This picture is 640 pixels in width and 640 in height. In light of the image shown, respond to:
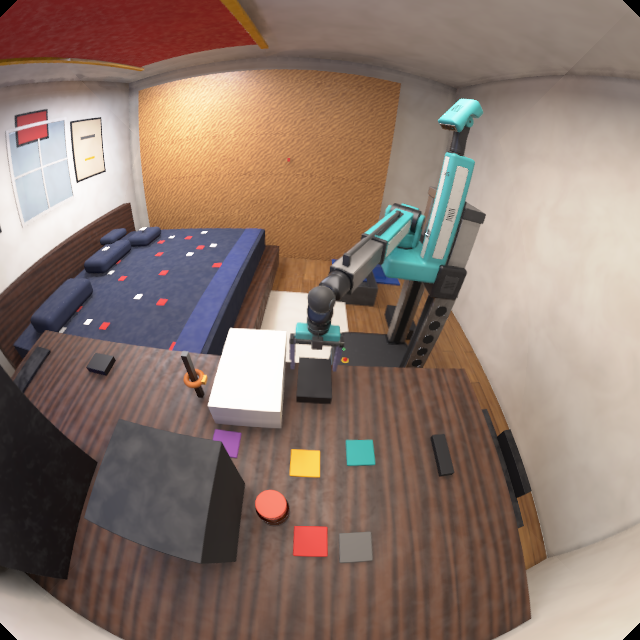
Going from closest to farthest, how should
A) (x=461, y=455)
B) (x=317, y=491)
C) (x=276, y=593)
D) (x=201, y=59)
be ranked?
(x=276, y=593) < (x=317, y=491) < (x=461, y=455) < (x=201, y=59)

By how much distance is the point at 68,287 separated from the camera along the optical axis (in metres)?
1.426

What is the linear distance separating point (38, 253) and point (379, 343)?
3303mm

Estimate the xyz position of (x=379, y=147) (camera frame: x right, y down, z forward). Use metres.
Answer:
(0.646, -1.873, 2.413)

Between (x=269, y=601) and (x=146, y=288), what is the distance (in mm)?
2069

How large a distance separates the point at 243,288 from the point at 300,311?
59.0cm

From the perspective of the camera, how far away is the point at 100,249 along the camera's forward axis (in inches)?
77.92

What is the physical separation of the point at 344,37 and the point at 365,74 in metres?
0.931

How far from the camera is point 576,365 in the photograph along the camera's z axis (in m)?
1.056

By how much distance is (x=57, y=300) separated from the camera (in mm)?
1295

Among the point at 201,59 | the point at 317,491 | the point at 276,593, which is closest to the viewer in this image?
the point at 276,593

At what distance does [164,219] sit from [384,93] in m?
3.036

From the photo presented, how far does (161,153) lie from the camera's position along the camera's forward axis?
2332 millimetres

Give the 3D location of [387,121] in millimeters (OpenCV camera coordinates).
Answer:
(719, -2115, 2214)

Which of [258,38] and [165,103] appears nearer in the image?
[258,38]

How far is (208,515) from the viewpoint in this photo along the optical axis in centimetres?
33.2

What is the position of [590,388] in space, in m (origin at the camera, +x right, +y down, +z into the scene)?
(1.554, 0.393, 0.917)

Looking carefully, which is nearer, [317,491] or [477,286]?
[317,491]

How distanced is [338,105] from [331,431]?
2.908m

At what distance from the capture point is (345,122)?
7.372 ft

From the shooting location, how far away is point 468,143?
7.126ft

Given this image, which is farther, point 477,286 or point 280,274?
point 280,274

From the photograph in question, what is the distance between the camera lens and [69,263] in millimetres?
1708
